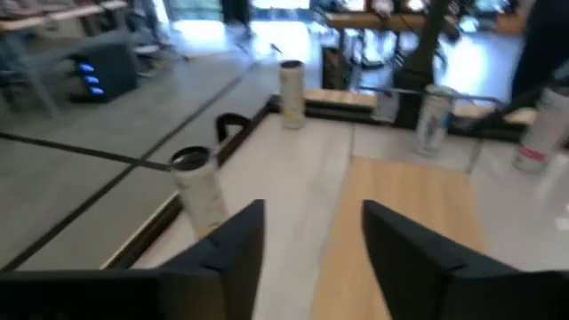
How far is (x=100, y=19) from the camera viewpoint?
3065 mm

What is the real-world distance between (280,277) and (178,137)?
219.5cm

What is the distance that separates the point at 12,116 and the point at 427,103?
3.81 metres

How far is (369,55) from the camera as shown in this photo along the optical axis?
311.1 centimetres

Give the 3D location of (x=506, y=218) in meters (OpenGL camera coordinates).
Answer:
(0.342, -0.086, -0.445)

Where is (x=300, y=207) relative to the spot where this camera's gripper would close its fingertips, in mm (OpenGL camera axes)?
(13, -57, -387)

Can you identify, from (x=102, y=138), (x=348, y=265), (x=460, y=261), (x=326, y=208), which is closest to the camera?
(x=460, y=261)

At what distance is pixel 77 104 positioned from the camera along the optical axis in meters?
3.05

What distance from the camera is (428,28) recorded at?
60.2 centimetres

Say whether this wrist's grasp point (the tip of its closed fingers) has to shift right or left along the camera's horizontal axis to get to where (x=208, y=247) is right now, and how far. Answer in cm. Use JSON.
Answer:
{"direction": "left", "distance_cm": 2.9}

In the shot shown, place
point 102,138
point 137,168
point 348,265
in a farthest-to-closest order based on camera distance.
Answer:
point 102,138
point 137,168
point 348,265

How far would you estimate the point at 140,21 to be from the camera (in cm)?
366.6

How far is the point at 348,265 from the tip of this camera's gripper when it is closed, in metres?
0.26

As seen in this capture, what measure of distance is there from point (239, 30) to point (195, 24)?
0.75 metres

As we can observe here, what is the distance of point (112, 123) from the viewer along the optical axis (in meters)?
2.66

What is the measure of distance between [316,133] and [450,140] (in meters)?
0.29

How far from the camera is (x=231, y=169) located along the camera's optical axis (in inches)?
23.81

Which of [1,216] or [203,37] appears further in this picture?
[203,37]

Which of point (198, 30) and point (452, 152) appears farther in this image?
point (198, 30)

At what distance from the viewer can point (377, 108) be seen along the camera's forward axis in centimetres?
70.9

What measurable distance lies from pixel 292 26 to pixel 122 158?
3.28 meters

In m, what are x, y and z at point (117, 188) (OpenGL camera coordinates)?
(-1.130, -0.166, -1.904)

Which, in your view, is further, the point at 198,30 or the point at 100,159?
the point at 198,30

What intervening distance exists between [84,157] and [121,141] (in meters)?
0.28

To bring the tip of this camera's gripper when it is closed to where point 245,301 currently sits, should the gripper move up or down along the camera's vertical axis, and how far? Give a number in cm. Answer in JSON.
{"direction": "down", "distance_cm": 1.8}

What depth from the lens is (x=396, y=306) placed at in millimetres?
81

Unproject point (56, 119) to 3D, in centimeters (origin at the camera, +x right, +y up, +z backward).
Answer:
(-225.4, 42.5, -277.8)
